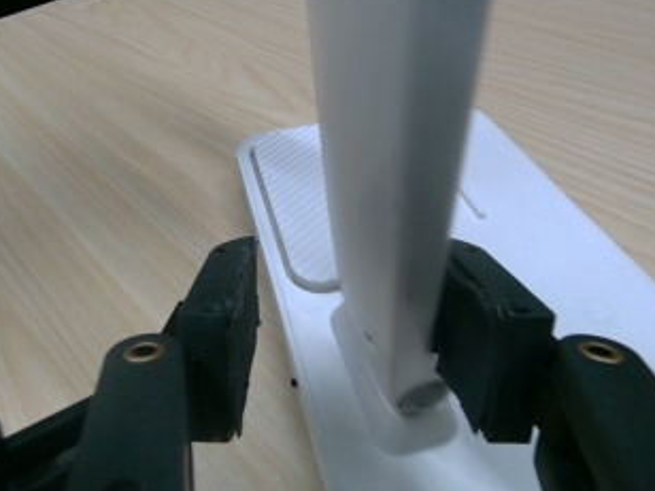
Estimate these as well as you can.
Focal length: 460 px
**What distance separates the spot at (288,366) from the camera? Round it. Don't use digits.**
Fifteen centimetres.

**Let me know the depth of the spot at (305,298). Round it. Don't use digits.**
Sixteen centimetres.

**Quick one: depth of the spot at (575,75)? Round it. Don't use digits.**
Twenty-seven centimetres.

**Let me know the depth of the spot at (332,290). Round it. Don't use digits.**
Sixteen centimetres.

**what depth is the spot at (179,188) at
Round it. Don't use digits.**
Twenty-two centimetres.

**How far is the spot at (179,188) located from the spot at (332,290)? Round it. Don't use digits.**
Ten centimetres.

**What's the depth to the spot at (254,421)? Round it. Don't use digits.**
Fourteen centimetres.

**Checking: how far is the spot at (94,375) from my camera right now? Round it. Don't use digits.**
Fifteen centimetres.

